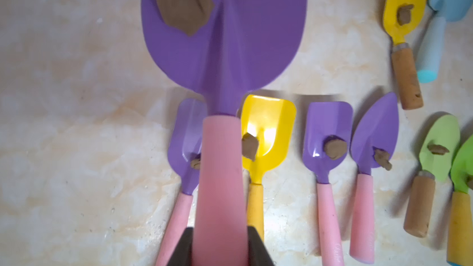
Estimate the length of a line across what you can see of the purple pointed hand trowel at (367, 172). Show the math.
Actual size ≈ 20.3 cm
Endpoints: (352, 256), (382, 96)
Apparent size = √((382 - 352)² + (256 - 96)²) = 163 px
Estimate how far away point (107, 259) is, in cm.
21.8
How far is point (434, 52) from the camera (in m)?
0.269
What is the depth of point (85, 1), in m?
0.213
